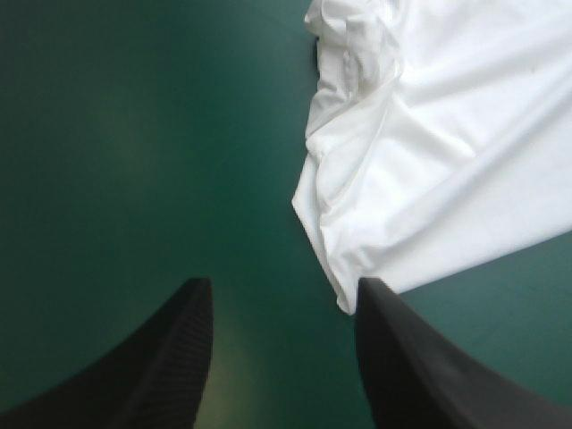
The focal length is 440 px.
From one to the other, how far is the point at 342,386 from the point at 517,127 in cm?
24.5

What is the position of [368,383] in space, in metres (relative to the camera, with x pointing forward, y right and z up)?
(0.107, 0.021, -0.046)

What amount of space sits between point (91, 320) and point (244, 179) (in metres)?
0.18

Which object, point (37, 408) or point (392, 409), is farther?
point (392, 409)

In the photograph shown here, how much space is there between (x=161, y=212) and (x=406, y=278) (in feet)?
0.70

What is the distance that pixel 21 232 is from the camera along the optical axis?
41.2 cm

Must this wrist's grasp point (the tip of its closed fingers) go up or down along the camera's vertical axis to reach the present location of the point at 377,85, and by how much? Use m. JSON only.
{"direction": "up", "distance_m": 0.115}

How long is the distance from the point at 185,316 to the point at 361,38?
0.913 feet

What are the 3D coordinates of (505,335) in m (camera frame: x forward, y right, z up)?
(0.326, 0.163, -0.105)

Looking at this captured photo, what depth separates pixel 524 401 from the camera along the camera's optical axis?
2.56 inches

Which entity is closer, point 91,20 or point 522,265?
point 522,265

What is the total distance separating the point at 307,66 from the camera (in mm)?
398

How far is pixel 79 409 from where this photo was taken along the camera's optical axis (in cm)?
6.2

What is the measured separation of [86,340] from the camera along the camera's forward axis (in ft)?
1.25

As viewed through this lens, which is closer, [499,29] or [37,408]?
[37,408]

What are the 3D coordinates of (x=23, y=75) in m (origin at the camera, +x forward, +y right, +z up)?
(0.450, -0.261, 0.118)

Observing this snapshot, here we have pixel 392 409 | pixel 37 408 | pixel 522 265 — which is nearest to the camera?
pixel 37 408

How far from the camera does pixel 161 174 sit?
0.40m

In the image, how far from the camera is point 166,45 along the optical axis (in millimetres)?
429

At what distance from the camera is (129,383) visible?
0.230 ft

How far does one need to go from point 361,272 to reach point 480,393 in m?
0.28

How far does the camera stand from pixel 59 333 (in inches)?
15.14

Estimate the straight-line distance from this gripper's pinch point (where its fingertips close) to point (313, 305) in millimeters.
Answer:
242

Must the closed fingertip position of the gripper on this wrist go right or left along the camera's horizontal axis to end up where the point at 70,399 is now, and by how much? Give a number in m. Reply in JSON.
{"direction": "left", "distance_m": 0.033}

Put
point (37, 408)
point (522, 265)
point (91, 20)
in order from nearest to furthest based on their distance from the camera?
point (37, 408), point (522, 265), point (91, 20)

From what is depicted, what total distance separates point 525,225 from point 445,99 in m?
0.12

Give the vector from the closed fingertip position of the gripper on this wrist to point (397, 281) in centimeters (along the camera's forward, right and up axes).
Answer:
(22.2, 8.7, -3.8)
